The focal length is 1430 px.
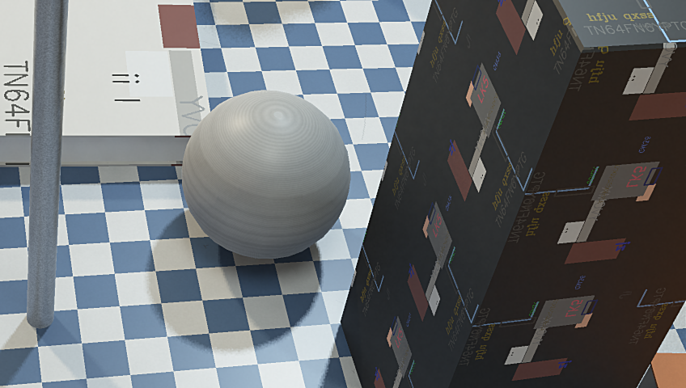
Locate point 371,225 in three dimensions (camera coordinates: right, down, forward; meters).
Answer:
(0.009, 0.010, 0.442)

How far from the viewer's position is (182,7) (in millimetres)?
553

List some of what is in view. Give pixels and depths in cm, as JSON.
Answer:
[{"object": "ball", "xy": [265, 175], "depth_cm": 45.5}]

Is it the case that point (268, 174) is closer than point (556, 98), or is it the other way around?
point (556, 98)

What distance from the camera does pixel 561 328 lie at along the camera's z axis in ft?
1.260

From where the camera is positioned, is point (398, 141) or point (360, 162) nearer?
point (398, 141)

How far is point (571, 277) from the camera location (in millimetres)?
367

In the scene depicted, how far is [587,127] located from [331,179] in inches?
6.11

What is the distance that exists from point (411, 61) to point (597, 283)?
224mm

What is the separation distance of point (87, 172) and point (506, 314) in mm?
194

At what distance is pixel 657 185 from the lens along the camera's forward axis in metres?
0.346

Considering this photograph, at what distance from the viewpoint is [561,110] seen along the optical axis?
0.315 m

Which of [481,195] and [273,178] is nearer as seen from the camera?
[481,195]

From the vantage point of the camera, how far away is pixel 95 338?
461 millimetres

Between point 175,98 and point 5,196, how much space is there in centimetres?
7.0

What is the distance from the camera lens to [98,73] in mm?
520

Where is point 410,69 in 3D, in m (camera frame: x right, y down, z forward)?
(0.027, -0.050, 0.576)

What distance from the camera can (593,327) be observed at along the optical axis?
0.388 metres
